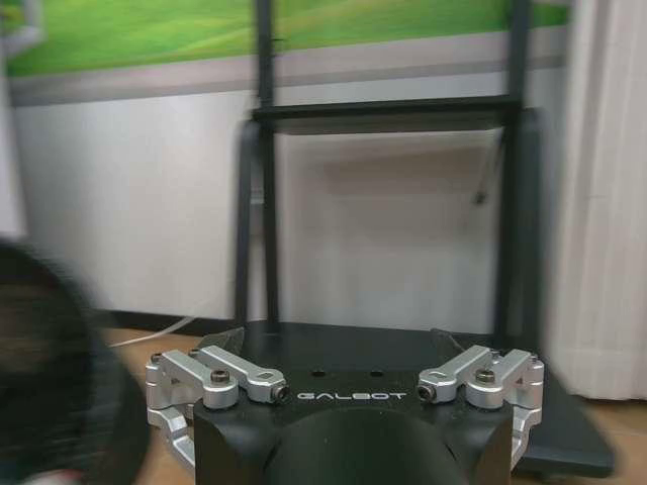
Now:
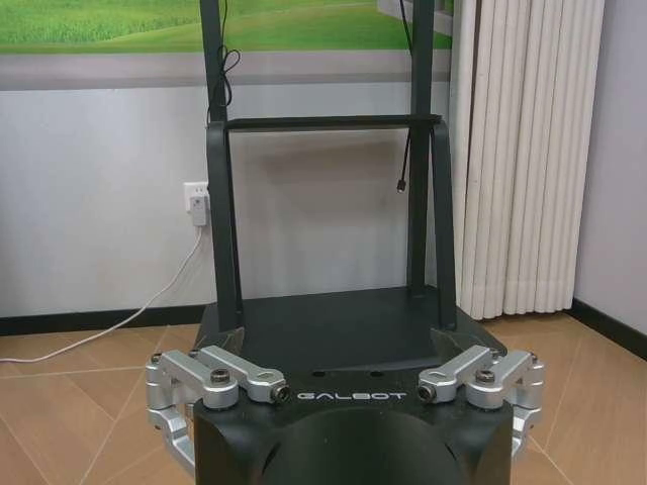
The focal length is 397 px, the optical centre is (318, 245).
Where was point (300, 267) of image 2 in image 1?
[358, 293]
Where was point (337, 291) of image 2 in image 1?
[400, 328]
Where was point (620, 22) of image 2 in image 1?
out of view
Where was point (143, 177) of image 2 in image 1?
[204, 181]
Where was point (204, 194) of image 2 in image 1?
[260, 202]
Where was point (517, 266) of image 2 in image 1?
out of view
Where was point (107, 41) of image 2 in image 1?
[183, 49]
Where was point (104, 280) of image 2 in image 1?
[164, 282]
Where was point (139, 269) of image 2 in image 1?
[194, 275]
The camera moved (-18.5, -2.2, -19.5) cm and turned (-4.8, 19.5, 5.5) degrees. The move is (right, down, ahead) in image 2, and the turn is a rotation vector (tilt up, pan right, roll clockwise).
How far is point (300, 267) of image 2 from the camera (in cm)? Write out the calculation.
Same point in image 1: (358, 293)
Lens distortion: small
With the camera's turn undone = (358, 293) rotated by (4.8, -19.5, -5.5) degrees = (224, 262)
Disparity in x = 224 − 300 = -76 px
Pixels from centre = 224 − 318 = -94 px
Depth = (focal length × move right − pixels from centre × move ahead) / disparity = (397 × (-18.5) − (-94) × (-19.5)) / (-76) = (-7344.5 − 1833) / (-76) = -9177.5 / (-76) = 120.8 cm
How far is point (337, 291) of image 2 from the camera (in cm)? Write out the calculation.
Same point in image 1: (400, 328)
Lens distortion: small
With the camera's turn undone = (400, 328) rotated by (4.8, -19.5, -5.5) degrees = (269, 291)
Disparity in x = 269 − 337 = -68 px
Pixels from centre = 269 − 318 = -49 px
Depth = (focal length × move right − pixels from centre × move ahead) / disparity = (397 × (-18.5) − (-49) × (-19.5)) / (-68) = (-7344.5 − 955.5) / (-68) = -8300 / (-68) = 122.1 cm
